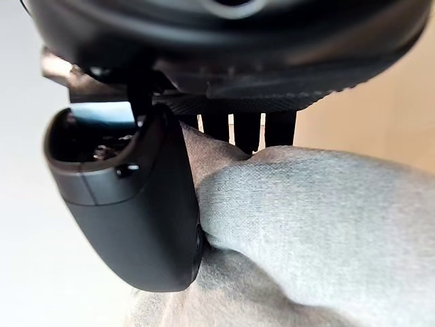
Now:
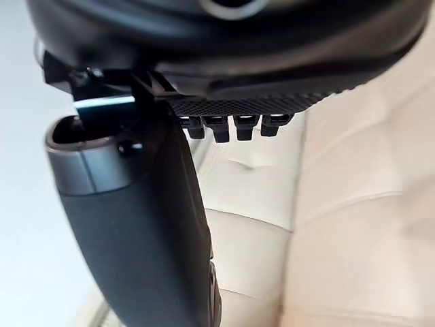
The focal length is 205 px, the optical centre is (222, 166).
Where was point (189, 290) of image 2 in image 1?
on the gripper
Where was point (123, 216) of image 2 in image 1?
on the gripper
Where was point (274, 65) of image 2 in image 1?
on the gripper
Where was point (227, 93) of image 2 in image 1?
on the gripper
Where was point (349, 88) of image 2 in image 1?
on the gripper
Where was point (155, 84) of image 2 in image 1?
on the gripper
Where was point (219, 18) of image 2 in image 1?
on the gripper
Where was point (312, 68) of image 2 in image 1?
on the gripper
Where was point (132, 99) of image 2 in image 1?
moved
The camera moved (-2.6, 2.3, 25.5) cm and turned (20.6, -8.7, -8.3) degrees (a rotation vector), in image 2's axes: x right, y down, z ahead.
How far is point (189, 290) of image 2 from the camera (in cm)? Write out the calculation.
Same point in image 1: it moves with the camera, so can't triangulate
Depth by eye: about 6.7 cm
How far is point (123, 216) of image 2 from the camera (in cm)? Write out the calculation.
Same point in image 1: it moves with the camera, so can't triangulate
Depth by eye: about 5.3 cm
